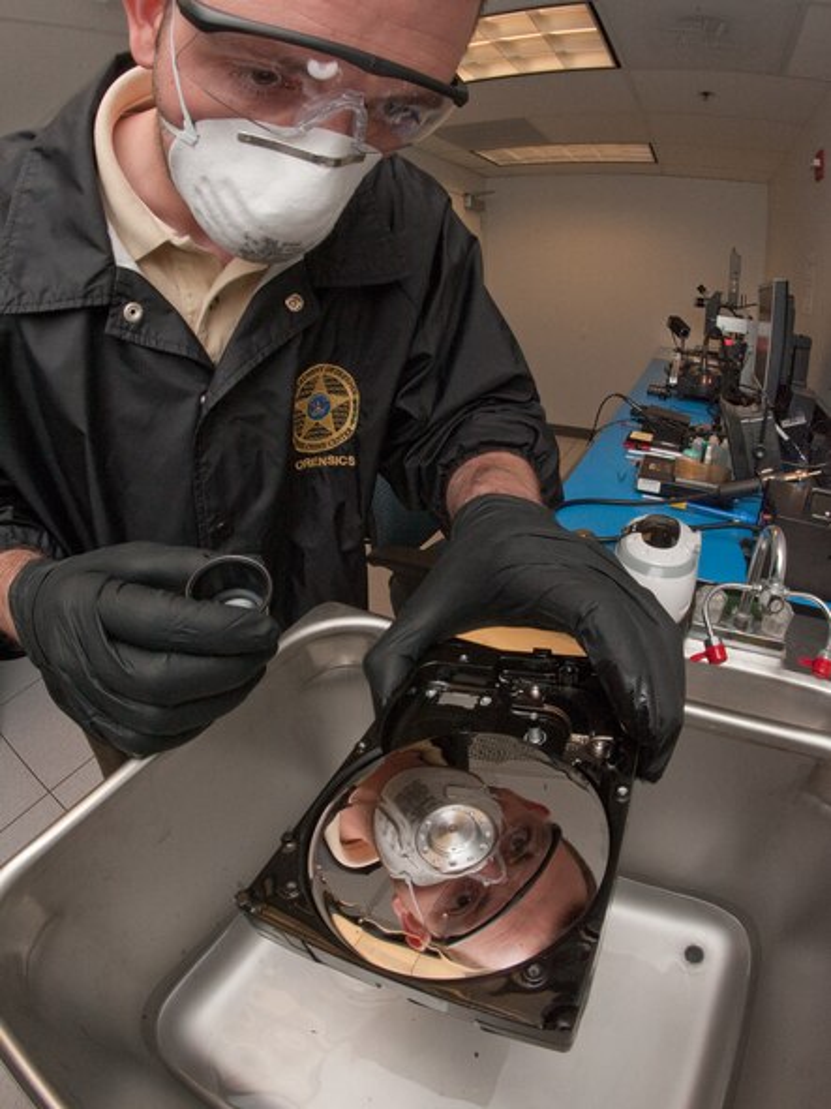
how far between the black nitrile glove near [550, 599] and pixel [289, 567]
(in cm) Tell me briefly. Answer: Between the black nitrile glove near [550, 599] and pixel [289, 567], the distance is 21 cm.
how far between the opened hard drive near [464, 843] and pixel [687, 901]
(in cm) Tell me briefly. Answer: Between the opened hard drive near [464, 843] and pixel [687, 901], the distance is 14 cm.
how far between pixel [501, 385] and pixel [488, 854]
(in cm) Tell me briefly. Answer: Between pixel [501, 385] and pixel [488, 854], the distance is 29 cm.
